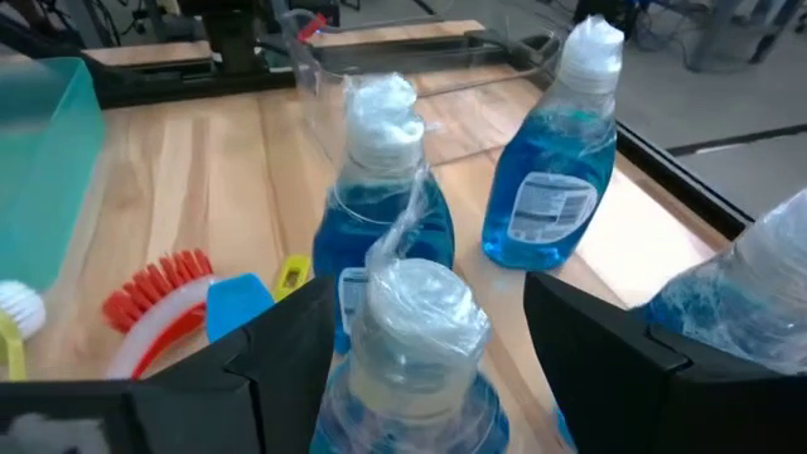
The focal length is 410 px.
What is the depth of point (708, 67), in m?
2.684
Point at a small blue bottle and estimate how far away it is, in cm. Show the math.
Position in the image: (559, 157)
Edges: (504, 265), (622, 41)
Size in pixels = sqrt((622 - 504)^2 + (265 - 41)^2) = 253 px
Real size ≈ 16.1 cm
Distance from the camera = focal length * real size / size in pixels = 410 * 16.1 / 253 = 26.1 cm
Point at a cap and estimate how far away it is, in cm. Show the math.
Position in the image: (589, 68)
Edges: (564, 47), (621, 61)
Size in pixels = sqrt((621 - 564)^2 + (61 - 47)^2) = 59 px
Real size ≈ 3.0 cm
Distance from the camera = focal length * real size / size in pixels = 410 * 3.0 / 59 = 20.8 cm
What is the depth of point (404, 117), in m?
0.152
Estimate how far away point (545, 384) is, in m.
0.241
